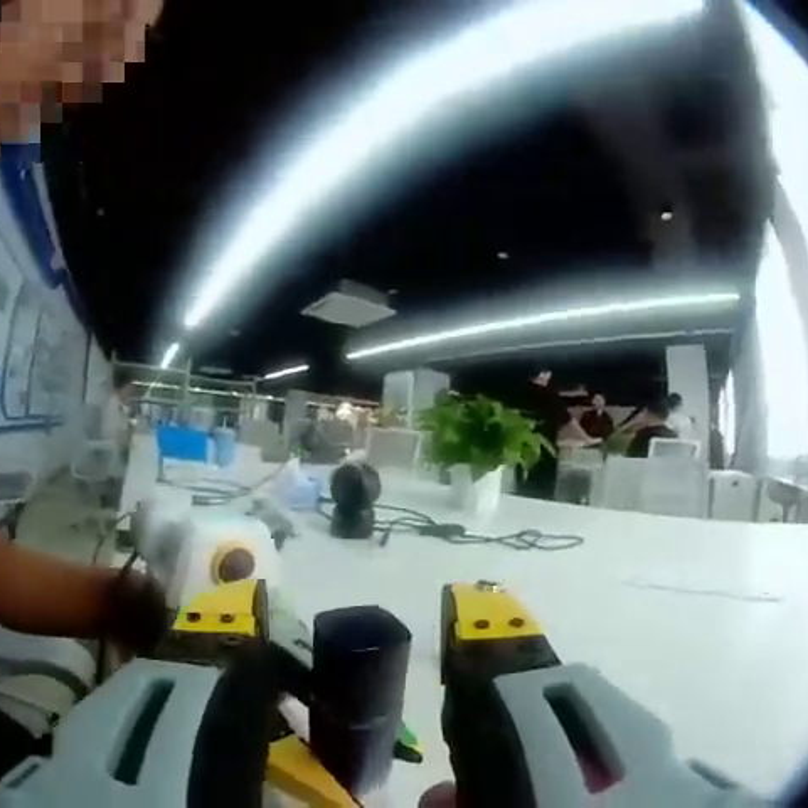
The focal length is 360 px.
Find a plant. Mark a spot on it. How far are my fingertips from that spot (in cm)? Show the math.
Where the fingertips would meet: pixel (398, 560), depth ≈ 12.8 cm
Plant: pixel (480, 433), depth ≈ 87.9 cm
Forward = object depth - fingertip depth = 87.9 - 12.8 = 75.1 cm
Right of the fingertips ≈ 27.2 cm
Down from the fingertips ≈ -0.7 cm
Straight-line distance = √(forward² + right² + down²) = √(75.1² + 27.2² + (-0.7)²) = 79.9 cm
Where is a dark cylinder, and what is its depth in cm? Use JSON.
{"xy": [361, 643], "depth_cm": 8.6}
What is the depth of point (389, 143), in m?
1.775
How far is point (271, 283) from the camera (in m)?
3.744
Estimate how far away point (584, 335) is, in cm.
402.4
